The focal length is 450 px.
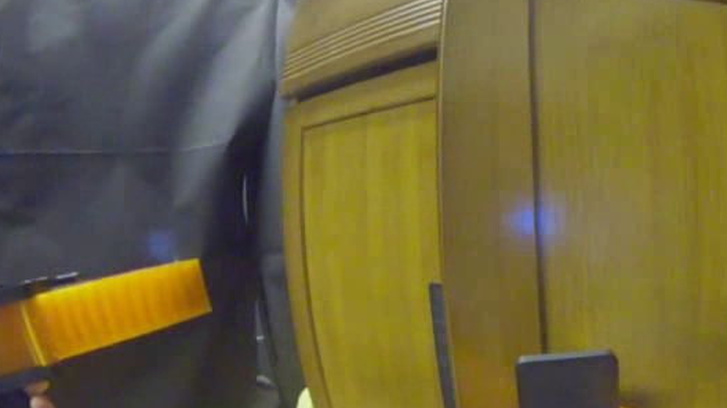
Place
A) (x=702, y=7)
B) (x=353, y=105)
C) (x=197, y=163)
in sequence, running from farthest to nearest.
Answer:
(x=197, y=163) > (x=353, y=105) > (x=702, y=7)

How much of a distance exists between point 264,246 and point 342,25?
0.512 meters

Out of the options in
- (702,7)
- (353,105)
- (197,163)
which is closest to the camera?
(702,7)

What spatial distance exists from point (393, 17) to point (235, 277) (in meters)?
0.617

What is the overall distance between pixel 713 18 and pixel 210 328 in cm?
85.8

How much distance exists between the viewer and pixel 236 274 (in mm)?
809

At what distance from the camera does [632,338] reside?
151 mm

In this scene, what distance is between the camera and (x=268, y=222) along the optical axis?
2.626 ft

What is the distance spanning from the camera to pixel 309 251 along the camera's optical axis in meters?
0.407

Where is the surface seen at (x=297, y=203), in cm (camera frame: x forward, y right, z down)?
(41.6, -6.3, -0.1)

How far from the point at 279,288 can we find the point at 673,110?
731mm

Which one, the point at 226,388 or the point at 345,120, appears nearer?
the point at 345,120

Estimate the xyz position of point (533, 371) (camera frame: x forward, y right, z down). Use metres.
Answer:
(0.107, 0.043, 0.053)

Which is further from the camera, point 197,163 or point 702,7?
point 197,163

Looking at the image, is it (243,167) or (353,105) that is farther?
(243,167)

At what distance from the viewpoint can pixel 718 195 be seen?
0.450 feet

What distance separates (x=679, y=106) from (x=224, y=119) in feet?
2.398

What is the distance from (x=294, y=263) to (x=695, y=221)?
350 mm

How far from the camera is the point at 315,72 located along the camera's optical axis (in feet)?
1.345

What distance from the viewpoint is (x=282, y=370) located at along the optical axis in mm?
808

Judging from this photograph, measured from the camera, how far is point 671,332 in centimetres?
14.4

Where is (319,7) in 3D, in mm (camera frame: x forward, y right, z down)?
(423, -67, -223)

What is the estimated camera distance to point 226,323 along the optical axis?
0.797m
